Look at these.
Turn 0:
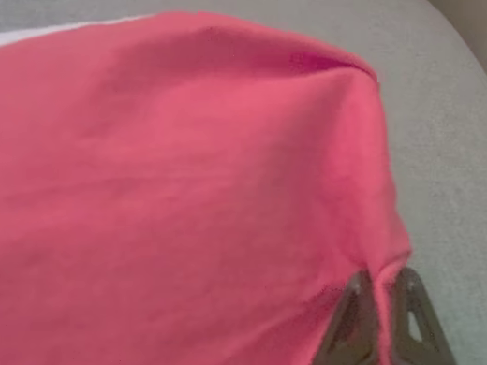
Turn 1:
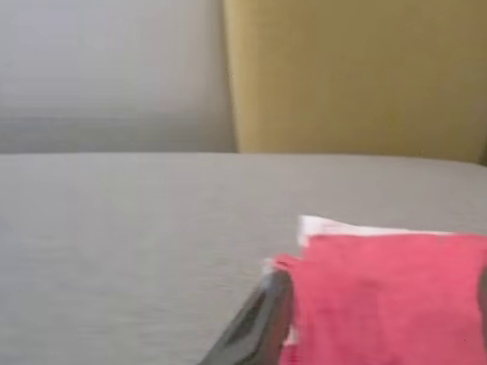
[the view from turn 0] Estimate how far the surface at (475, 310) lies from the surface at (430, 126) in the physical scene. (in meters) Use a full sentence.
The estimated distance from the surface at (475, 310) to the surface at (430, 126) is 0.119 m.
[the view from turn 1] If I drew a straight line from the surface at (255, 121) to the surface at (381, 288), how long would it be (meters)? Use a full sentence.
The estimated distance from the surface at (381, 288) to the surface at (255, 121) is 0.395 m.
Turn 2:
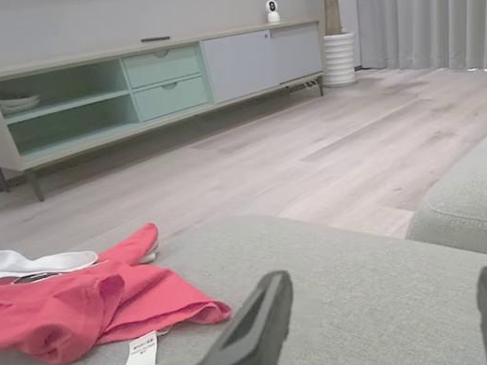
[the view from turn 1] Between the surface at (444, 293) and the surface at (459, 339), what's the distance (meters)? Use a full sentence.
As the crow flies, the surface at (444, 293) to the surface at (459, 339) is 0.028 m.
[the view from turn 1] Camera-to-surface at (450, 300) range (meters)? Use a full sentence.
The surface at (450, 300) appears at a camera distance of 0.165 m.
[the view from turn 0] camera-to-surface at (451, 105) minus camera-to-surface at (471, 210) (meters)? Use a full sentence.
The additional distance from the camera to the surface at (451, 105), beyond the surface at (471, 210), is 0.058 m.
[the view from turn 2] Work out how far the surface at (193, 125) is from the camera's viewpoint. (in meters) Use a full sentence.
The camera sees the surface at (193, 125) at a depth of 3.066 m.
